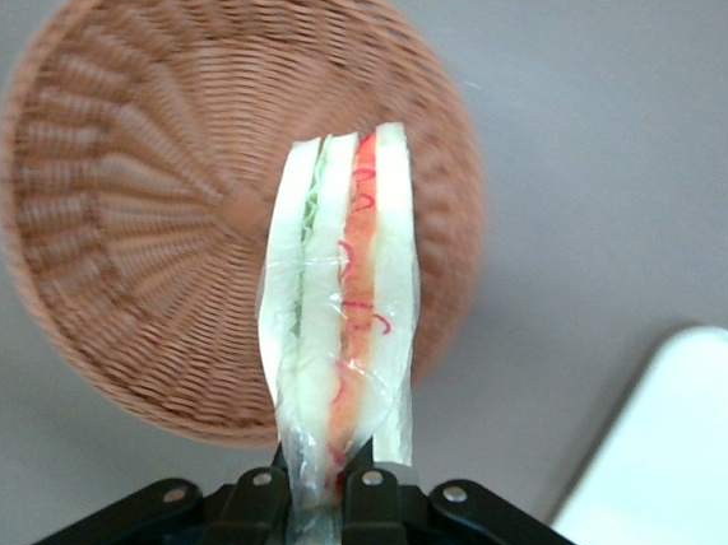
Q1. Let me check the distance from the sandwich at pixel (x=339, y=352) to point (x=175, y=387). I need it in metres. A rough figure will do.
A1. about 0.23m

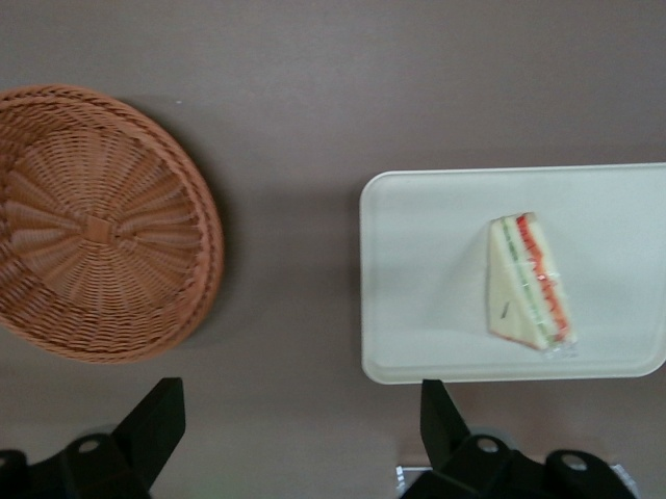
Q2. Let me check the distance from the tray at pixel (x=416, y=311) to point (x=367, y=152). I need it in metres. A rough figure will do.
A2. about 0.20m

